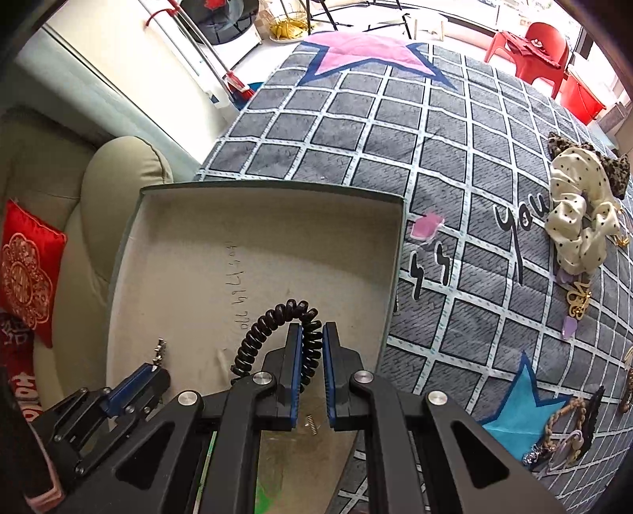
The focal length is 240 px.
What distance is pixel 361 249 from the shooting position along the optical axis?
145 mm

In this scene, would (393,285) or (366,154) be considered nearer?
(393,285)

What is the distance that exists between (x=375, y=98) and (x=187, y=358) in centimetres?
26.9

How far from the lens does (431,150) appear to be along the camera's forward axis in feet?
0.500

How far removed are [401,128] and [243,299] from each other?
0.178 metres

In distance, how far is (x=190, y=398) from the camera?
0.061 m

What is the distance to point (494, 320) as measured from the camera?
0.120m

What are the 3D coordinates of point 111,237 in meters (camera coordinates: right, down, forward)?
(-0.344, -0.056, 0.315)

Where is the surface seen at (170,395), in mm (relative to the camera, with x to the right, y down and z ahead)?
(-114, 102, 155)

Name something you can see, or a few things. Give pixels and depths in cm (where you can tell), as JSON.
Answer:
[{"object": "leopard bow", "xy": [611, 168]}, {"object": "polka-dot scrunchie", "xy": [578, 222]}, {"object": "box", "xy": [257, 245], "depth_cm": 16.1}, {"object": "grey grid-patterned blanket", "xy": [435, 158], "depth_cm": 15.0}, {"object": "black spiral hair tie", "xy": [273, 316]}]

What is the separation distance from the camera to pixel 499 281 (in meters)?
0.124

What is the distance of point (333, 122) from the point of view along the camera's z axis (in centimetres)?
17.6

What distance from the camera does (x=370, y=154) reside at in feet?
0.532

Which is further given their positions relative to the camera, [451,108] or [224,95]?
[224,95]

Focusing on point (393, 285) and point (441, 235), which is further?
point (441, 235)

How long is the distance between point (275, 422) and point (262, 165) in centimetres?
17.8

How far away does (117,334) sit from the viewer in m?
0.162

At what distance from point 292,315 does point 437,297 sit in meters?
0.087
